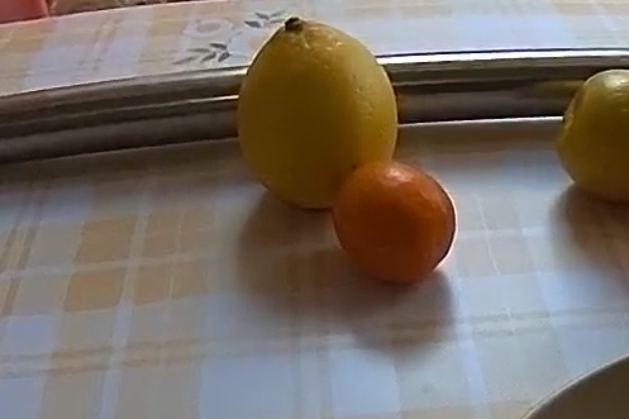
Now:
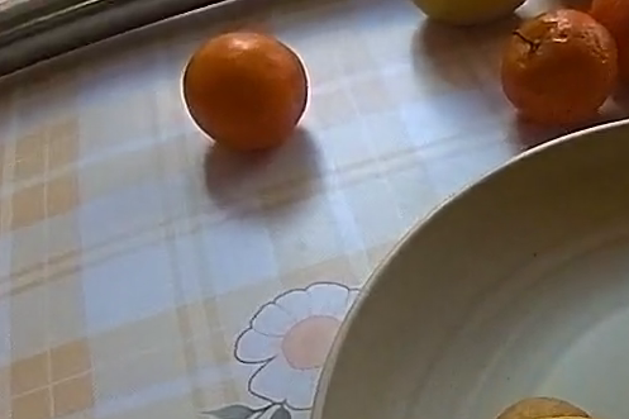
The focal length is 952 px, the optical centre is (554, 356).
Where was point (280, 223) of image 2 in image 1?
[407, 360]
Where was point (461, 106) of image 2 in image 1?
[597, 281]
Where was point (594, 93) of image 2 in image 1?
out of view
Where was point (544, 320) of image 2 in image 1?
out of view
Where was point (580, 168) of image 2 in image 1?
out of view
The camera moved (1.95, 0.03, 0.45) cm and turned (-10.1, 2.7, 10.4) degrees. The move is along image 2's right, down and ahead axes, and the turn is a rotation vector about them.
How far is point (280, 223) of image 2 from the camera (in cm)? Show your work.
Same point in image 1: (407, 360)
Lens distortion: too large to triangulate
Estimated depth ≈ 25.7 cm
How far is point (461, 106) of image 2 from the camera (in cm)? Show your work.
Same point in image 1: (597, 281)
Lens distortion: too large to triangulate
Estimated depth ≈ 28.7 cm
